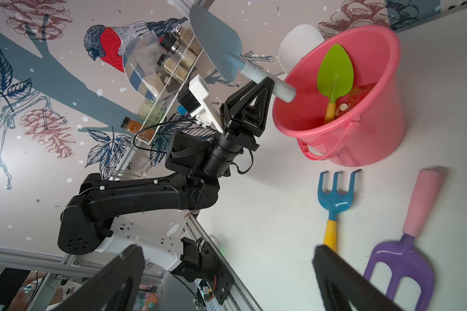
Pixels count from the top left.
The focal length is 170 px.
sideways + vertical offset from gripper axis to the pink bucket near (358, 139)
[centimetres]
Right by 21.4 cm / down by 2.3 cm
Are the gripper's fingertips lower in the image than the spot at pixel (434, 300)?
No
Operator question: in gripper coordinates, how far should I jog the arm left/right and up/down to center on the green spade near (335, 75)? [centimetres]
Right by 22.8 cm / up by 6.1 cm
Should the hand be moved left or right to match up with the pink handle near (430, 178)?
Right
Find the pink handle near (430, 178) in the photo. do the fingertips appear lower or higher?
Lower
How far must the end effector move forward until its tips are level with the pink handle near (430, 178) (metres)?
0.164 m
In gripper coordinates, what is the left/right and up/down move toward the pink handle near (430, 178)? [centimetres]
Right by 30.9 cm / down by 6.4 cm
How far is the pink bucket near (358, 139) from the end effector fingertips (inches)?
11.8 in
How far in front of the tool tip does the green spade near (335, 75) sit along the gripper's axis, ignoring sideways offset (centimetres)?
34.9 cm
